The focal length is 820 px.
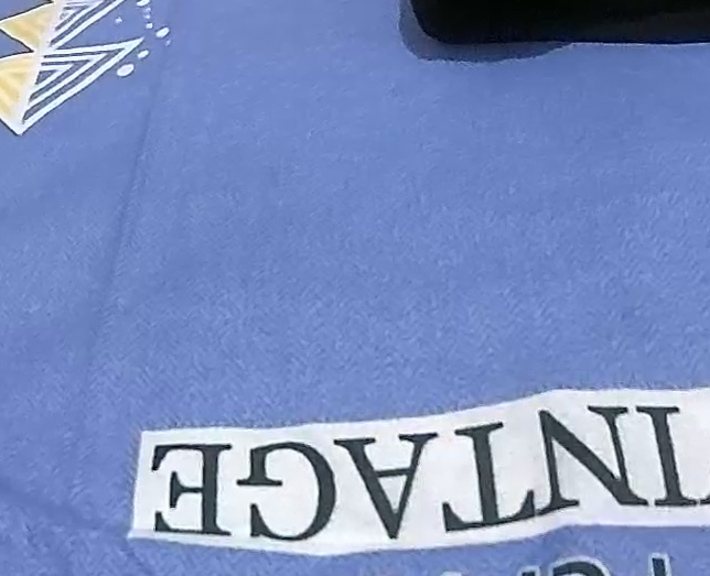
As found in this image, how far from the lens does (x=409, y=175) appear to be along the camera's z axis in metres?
0.249

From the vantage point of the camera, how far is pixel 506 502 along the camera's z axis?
179 millimetres

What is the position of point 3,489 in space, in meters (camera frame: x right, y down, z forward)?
(-0.092, 0.051, 0.197)

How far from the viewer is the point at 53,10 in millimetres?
354

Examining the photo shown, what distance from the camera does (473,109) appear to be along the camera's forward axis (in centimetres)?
26.4

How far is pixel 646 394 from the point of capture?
189 mm

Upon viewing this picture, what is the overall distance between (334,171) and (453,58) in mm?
67

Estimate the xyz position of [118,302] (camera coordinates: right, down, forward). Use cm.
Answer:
(-6.9, 0.3, 23.5)

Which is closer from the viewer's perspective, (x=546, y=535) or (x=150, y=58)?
(x=546, y=535)

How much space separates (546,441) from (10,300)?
166 mm

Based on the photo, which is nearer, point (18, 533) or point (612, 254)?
point (18, 533)

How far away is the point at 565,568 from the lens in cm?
16.5

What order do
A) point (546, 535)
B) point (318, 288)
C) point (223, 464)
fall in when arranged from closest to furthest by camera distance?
point (546, 535) → point (223, 464) → point (318, 288)

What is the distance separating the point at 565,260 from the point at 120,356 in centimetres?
12.5

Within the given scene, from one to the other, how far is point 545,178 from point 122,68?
0.173 meters

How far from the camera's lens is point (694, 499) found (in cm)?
17.0

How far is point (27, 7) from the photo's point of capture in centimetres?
36.4

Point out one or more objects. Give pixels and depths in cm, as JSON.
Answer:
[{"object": "blue bedsheet", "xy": [259, 241], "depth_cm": 24.1}]
